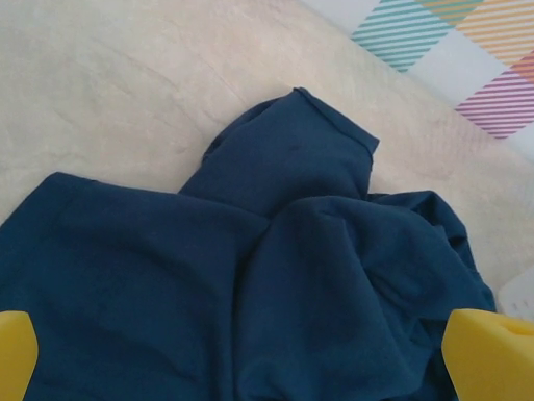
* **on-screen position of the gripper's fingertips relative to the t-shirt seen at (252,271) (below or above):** below
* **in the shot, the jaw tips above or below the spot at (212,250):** below
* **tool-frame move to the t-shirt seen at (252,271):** right 10 millimeters; down 90 millimeters; forward 135 millimeters
